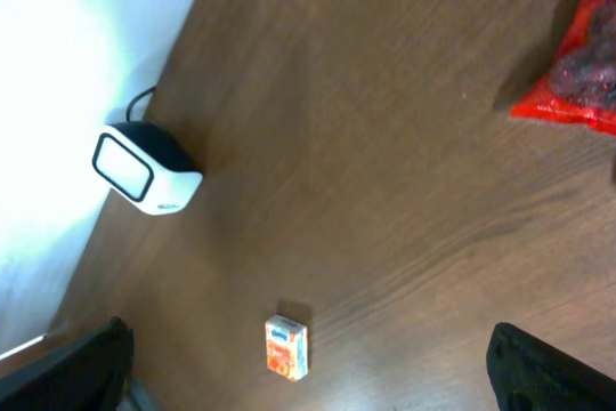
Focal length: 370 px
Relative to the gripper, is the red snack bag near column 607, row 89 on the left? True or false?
false
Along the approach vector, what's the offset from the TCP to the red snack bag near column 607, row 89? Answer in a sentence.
Measured along the approach axis, the fingertips are short of the red snack bag near column 607, row 89 by 16.5 centimetres.
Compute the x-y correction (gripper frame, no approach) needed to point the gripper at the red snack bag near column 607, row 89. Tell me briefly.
The gripper should go 18.3 centimetres right and 4.2 centimetres up.
